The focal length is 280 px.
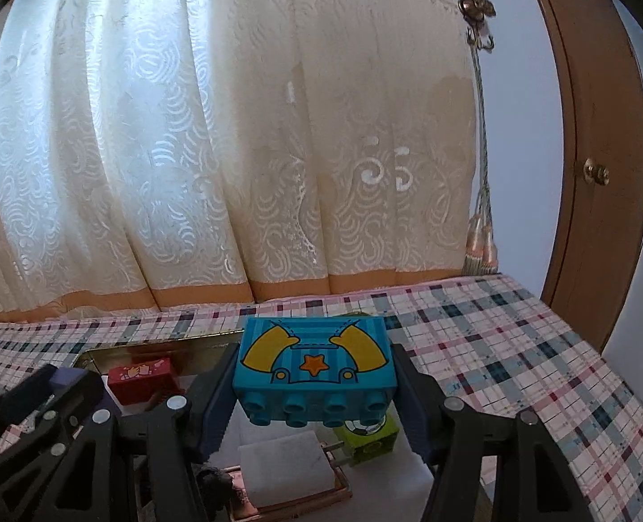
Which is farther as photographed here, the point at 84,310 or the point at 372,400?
the point at 84,310

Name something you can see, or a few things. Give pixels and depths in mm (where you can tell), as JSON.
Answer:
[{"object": "green football cube", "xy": [369, 437], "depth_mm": 138}, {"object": "turquoise toy brick", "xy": [315, 368], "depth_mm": 99}, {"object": "door", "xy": [597, 169]}, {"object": "red box", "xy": [142, 378], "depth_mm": 177}]

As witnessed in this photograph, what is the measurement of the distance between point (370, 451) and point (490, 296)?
0.944ft

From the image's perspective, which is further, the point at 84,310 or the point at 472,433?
the point at 84,310

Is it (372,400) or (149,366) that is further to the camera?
(149,366)

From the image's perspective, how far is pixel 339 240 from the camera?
0.333 meters

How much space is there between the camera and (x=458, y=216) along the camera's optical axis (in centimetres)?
33.5

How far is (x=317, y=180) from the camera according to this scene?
296 mm

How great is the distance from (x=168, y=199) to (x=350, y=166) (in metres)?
0.209

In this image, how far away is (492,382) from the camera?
0.199m

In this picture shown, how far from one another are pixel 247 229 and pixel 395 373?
264 millimetres

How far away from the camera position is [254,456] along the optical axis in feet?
0.395

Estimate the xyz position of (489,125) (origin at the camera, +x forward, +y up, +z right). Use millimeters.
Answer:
(340, 220, 269)

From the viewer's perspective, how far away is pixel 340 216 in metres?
0.317

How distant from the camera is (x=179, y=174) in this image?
26.4 cm

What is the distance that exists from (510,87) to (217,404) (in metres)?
0.560

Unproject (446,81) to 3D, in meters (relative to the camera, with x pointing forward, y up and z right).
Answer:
(0.248, 0.214, 0.147)

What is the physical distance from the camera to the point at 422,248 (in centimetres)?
35.3
